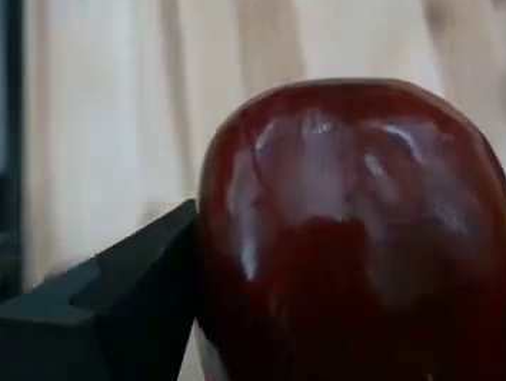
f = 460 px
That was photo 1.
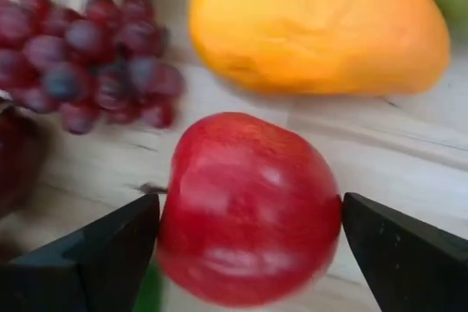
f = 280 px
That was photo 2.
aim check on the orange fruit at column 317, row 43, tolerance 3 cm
No.
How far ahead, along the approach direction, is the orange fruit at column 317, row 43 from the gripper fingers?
2.4 cm.
